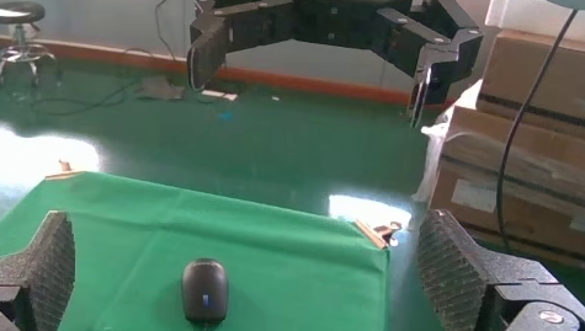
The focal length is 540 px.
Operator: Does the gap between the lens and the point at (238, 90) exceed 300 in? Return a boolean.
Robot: false
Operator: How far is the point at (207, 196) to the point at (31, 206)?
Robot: 28.5 cm
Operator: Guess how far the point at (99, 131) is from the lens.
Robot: 278.9 cm
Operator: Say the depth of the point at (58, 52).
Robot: 368.0 cm
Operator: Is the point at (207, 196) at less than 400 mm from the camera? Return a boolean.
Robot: false
